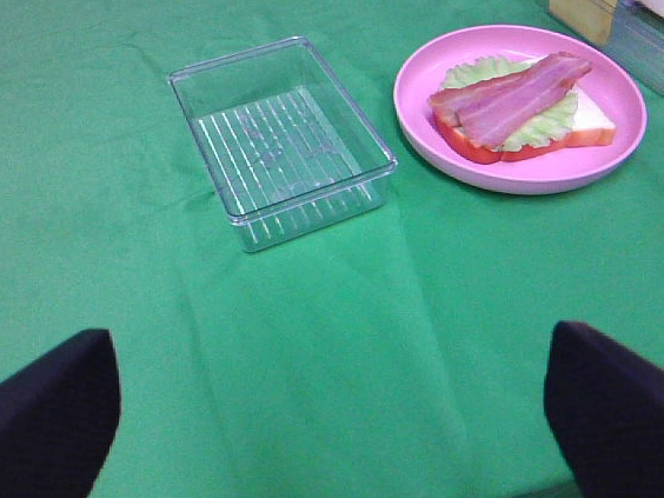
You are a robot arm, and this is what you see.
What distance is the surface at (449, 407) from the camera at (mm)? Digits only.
368
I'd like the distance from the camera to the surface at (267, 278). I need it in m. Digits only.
0.429
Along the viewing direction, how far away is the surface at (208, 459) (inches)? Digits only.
13.9
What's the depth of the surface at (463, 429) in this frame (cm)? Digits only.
36.0
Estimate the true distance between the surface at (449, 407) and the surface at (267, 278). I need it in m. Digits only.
0.155
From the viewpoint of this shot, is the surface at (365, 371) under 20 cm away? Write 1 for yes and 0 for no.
0
